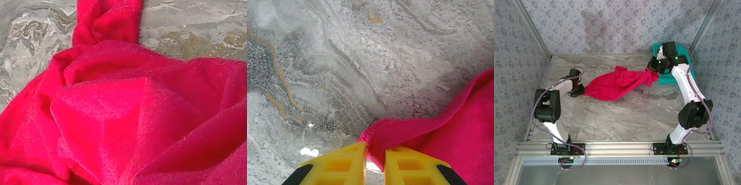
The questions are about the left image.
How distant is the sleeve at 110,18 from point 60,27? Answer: Estimated: 9 centimetres.
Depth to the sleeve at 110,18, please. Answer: 38 centimetres.
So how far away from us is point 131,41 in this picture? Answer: The camera is 37 centimetres from point 131,41.
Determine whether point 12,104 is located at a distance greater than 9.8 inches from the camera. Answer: yes
